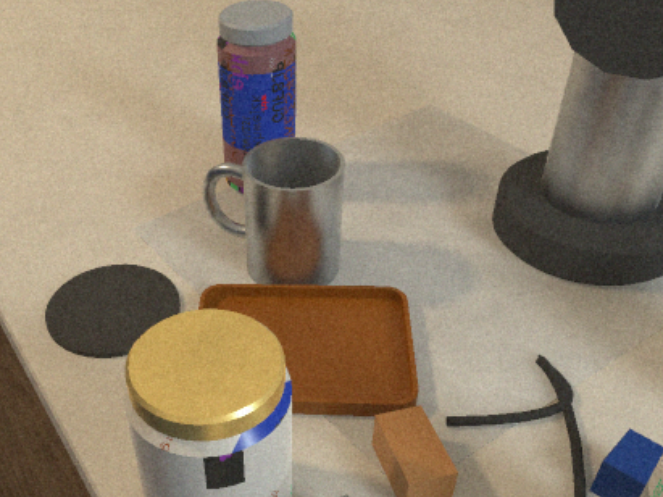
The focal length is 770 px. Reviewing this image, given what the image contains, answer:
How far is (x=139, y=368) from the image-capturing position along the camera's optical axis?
13.27 inches

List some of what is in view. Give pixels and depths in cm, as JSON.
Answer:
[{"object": "jar", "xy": [255, 76], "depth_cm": 58.5}, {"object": "tray", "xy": [334, 342], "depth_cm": 51.5}]

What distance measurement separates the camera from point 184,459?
0.325m

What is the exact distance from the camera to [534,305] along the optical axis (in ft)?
1.825

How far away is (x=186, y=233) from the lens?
0.613 meters

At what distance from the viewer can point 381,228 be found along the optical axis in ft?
2.048

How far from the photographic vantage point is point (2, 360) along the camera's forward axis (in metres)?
1.328

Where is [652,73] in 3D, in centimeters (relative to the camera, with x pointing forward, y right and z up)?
(49.0, 18.2, 9.9)

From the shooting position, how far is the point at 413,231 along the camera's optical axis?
24.48 inches

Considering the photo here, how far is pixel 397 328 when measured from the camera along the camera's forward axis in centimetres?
52.8

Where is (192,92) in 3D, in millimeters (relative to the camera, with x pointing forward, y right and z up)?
(806, -144, 160)
